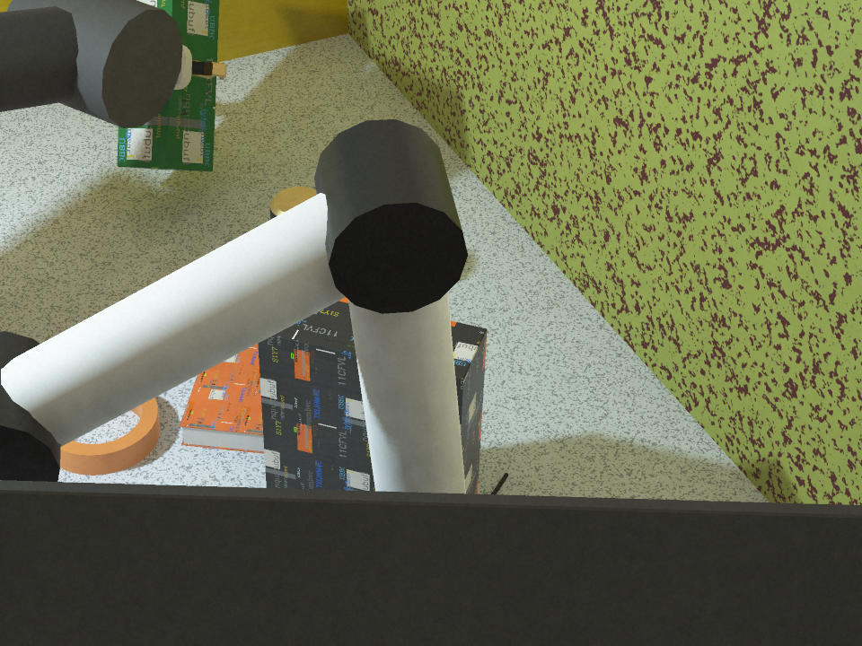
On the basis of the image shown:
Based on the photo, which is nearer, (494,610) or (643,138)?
(494,610)

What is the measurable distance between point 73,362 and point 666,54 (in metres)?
0.629

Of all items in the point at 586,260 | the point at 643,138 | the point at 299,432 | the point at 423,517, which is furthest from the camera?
the point at 586,260

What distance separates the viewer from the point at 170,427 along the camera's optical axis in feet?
4.752

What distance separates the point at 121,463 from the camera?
1.400 m

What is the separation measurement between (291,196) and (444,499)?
80.4 centimetres

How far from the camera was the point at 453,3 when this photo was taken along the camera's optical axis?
66.81 inches

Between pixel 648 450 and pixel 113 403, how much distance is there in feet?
2.066

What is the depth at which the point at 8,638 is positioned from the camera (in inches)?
31.05

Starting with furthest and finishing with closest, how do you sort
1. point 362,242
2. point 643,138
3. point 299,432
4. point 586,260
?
point 586,260
point 643,138
point 299,432
point 362,242

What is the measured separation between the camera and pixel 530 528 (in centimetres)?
73.3

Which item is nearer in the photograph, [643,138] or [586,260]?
[643,138]

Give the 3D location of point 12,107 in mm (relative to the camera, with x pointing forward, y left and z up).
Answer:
(1378, 355, 183)

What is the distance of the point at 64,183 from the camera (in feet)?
5.696

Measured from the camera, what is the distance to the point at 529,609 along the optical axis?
2.521ft

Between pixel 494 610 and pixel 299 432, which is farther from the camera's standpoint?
pixel 299 432

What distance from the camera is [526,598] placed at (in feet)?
2.505

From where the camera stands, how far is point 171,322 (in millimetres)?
919

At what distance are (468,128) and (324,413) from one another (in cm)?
57.8

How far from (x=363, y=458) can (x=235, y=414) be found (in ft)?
0.641

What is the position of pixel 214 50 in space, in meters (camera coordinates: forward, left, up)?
(1.682, 0.224, 0.282)

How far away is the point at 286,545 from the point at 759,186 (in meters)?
0.660

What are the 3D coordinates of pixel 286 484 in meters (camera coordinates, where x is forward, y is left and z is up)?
(1.323, 0.117, -0.132)
